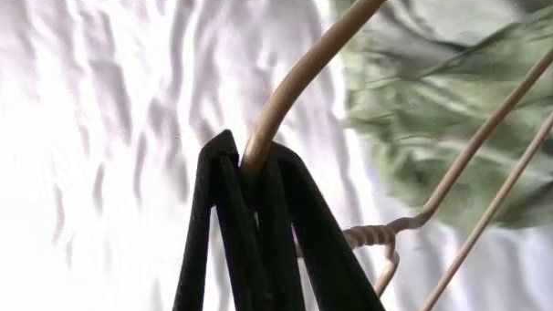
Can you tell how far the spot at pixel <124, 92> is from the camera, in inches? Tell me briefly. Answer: Along the camera's viewing axis, the spot at pixel <124, 92> is 27.0 in out.
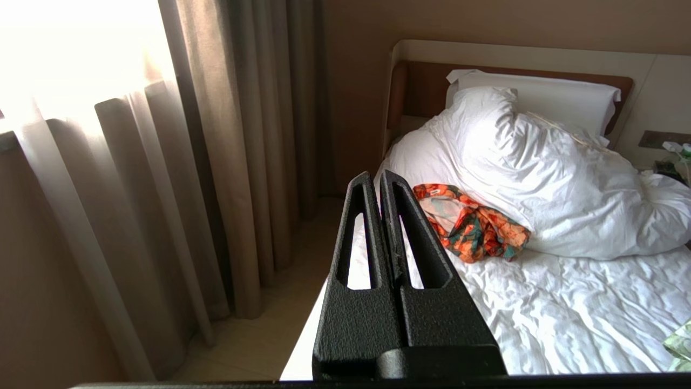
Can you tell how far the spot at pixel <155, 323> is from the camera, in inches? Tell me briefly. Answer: Along the camera's viewing axis, the spot at pixel <155, 323> is 41.0 in out.
